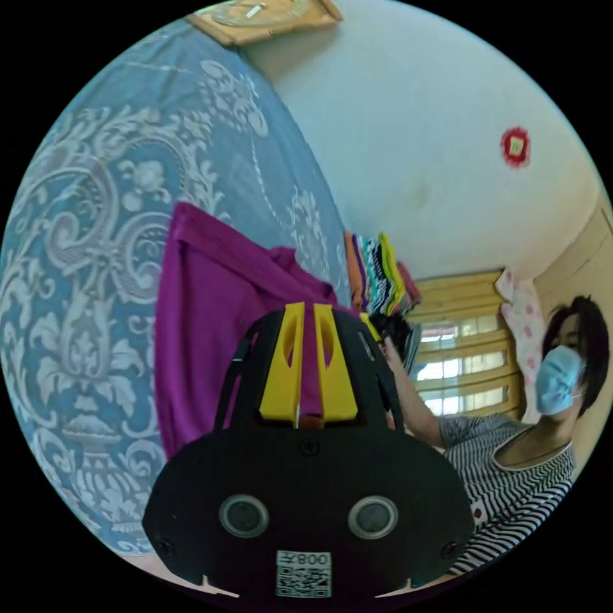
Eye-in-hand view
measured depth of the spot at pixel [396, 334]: 61.2 in.
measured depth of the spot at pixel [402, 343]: 59.4 in.
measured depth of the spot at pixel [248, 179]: 11.9 in.
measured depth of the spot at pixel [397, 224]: 50.6 in.
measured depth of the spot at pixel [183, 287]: 6.2 in.
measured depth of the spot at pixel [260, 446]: 1.9 in.
